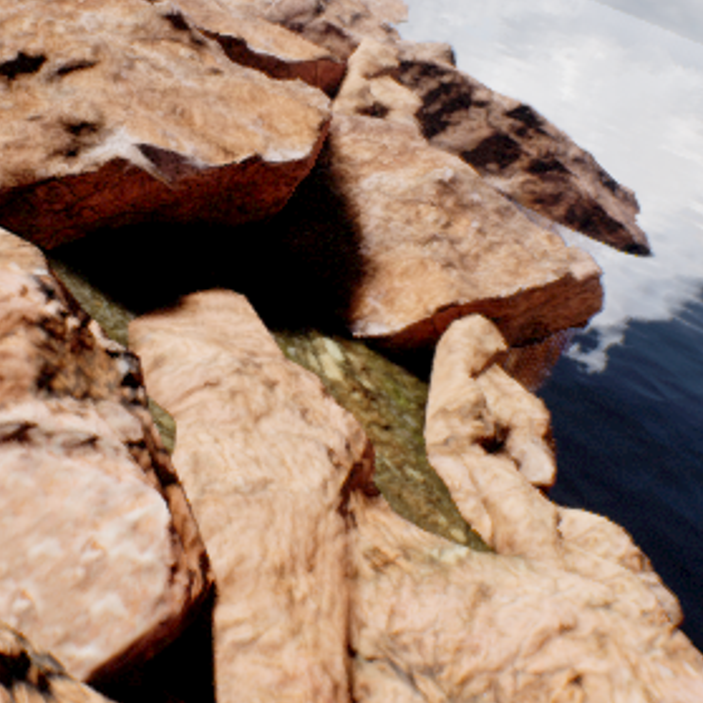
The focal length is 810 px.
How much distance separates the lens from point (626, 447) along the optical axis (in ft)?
199

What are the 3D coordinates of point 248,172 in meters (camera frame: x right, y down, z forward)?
(-6.35, -10.95, 47.43)

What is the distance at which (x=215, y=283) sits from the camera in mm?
46539

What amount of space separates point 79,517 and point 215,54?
5282 cm

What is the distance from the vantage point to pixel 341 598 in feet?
94.9

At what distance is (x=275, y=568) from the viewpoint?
1084 inches

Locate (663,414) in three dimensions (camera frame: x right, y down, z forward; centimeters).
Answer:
(2296, 399, 6703)

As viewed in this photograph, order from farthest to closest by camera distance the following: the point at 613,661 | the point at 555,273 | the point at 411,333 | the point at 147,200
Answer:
the point at 555,273, the point at 411,333, the point at 147,200, the point at 613,661

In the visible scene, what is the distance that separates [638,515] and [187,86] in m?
39.3

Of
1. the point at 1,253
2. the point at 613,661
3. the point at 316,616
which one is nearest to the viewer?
the point at 1,253

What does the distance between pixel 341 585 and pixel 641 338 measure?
181ft

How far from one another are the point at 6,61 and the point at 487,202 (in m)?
40.2

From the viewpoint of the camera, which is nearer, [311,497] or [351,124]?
[311,497]

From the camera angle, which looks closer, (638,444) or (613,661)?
(613,661)

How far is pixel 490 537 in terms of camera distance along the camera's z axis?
4311cm

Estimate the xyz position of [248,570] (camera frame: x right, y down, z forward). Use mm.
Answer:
(-3478, 6730, 26895)

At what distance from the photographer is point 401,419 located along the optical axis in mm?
48286

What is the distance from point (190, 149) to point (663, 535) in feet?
119

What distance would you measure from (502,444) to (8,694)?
36.8 m

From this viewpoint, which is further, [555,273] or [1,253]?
[555,273]

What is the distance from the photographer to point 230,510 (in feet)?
92.4

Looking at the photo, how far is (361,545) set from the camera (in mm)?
32466

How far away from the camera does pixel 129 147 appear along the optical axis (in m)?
38.6
